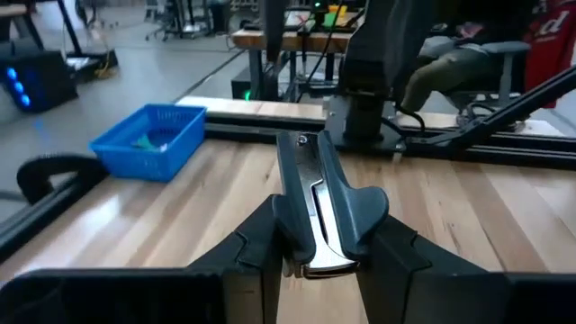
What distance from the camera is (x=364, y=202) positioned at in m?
0.089

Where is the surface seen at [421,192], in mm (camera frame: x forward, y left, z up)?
(396, -179, -37)

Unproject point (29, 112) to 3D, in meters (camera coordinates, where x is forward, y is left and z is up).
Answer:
(2.733, 2.475, 0.500)

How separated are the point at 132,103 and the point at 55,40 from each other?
1.986m

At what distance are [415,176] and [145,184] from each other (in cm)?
38.7

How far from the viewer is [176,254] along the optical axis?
306 millimetres

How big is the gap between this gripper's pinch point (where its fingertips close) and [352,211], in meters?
0.023

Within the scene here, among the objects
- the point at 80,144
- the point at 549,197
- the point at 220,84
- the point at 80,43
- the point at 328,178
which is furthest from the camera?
the point at 80,43

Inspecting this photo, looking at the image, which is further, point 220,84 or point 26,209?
point 220,84

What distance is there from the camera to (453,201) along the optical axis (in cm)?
38.1

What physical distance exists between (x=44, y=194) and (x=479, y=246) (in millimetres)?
549

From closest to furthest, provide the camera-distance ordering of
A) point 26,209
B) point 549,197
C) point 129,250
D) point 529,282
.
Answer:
point 529,282, point 129,250, point 26,209, point 549,197

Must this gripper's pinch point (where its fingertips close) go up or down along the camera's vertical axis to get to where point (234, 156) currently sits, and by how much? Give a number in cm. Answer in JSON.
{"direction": "up", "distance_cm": 3.3}

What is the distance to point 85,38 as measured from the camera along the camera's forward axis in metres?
4.174

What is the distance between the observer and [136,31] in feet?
16.783

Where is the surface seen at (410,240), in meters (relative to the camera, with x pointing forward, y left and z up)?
(0.071, -0.029, -0.018)

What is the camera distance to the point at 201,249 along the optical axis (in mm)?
311

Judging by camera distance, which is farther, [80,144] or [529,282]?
[80,144]

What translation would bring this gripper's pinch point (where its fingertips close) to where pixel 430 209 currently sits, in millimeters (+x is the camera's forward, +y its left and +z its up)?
(258, -168, -37)

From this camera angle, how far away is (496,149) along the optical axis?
1.516 feet

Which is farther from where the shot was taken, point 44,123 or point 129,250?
point 44,123

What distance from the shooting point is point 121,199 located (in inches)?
14.90

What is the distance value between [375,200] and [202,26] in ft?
19.248

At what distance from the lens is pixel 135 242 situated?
31.9 centimetres

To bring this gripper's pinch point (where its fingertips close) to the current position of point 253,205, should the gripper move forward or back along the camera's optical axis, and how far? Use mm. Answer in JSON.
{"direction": "forward", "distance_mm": 262}

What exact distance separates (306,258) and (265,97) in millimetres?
1743

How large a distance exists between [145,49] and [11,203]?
3689mm
